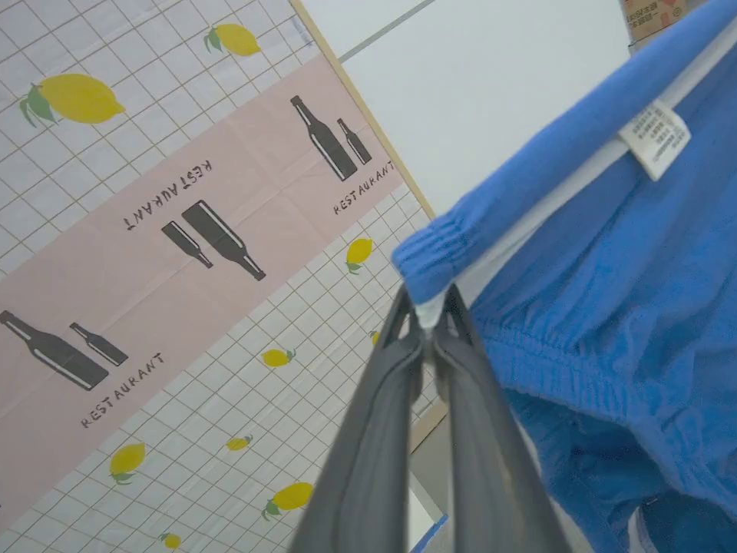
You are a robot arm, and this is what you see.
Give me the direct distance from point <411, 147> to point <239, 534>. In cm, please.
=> About 101.2 cm.
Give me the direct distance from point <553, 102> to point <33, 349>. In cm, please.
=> About 140.0 cm.
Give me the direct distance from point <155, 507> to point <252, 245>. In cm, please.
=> About 56.4 cm.
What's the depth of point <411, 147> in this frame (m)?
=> About 0.963 m.
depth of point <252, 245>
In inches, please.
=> About 29.5 in.
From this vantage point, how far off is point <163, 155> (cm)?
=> About 65.9 cm.
